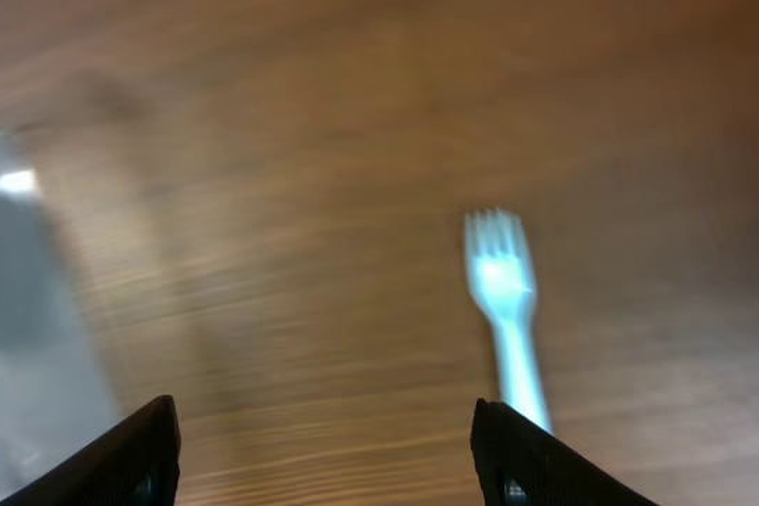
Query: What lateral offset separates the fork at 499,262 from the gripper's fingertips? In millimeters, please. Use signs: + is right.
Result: 83
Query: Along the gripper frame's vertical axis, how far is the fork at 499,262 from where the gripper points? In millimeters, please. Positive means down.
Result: 32
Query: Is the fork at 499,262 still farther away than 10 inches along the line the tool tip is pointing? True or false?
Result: false
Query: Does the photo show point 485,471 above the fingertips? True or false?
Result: false
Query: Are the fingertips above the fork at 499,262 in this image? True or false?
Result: false
